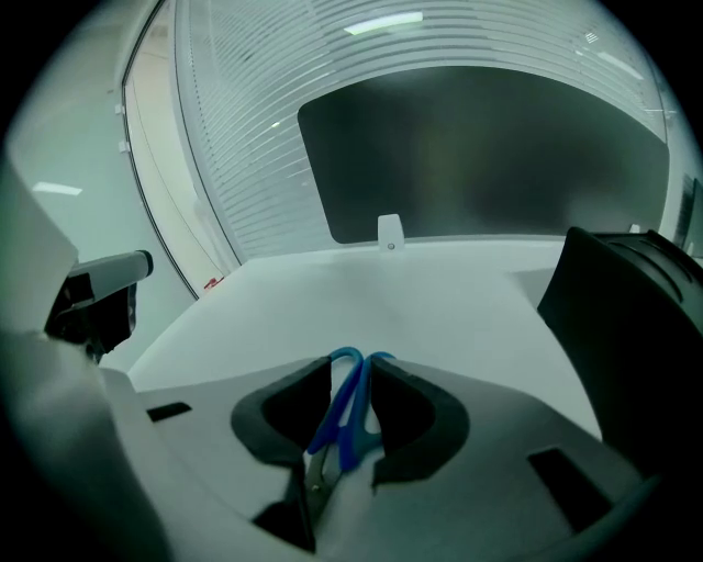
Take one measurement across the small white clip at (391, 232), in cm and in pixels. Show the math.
Real size ≈ 5.5 cm
Edge pixels: (391, 214), (391, 249)
Apparent size = 249 − 214 = 35 px
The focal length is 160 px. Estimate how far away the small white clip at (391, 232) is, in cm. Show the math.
Distance from the camera = focal length × real size / apparent size = 160 × 5.5 / 35 = 25.1 cm
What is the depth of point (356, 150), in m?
0.201
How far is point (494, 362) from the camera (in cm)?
8.7
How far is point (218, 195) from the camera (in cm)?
36.1
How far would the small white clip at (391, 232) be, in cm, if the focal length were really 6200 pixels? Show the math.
Distance from the camera = focal length × real size / apparent size = 6200 × 5.5 / 35 = 974.3 cm
